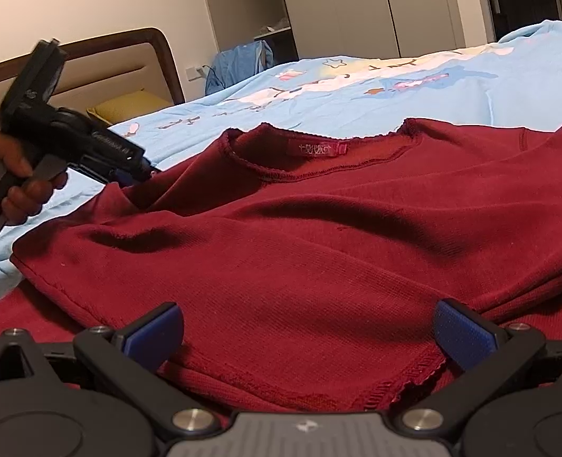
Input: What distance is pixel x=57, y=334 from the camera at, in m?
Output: approximately 0.174 m
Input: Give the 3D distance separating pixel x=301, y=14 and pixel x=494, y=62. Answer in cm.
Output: approximately 245.4 cm
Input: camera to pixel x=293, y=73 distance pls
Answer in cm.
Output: approximately 151.0 cm
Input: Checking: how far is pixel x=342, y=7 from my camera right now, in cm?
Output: approximately 254.8 cm
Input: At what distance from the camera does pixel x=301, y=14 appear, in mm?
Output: approximately 2733 mm
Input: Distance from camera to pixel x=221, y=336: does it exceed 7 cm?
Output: yes
